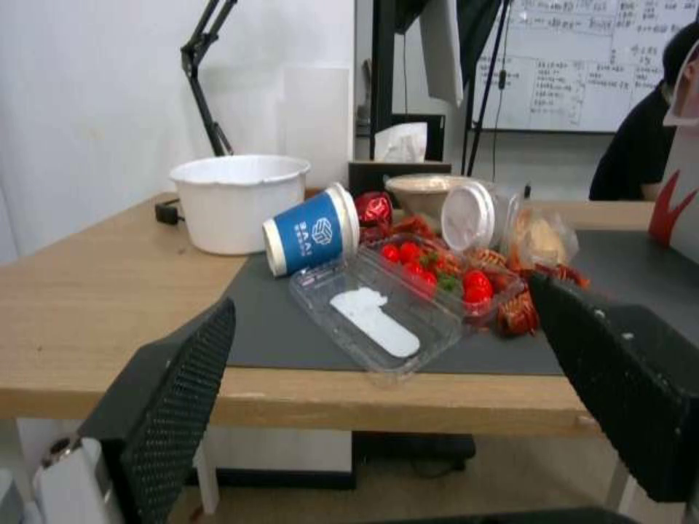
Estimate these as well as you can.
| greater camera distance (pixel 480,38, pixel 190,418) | pixel 480,38 |
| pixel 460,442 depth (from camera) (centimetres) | 119.1 |
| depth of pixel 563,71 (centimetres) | 243.8 |
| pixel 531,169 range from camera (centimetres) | 287.4 |
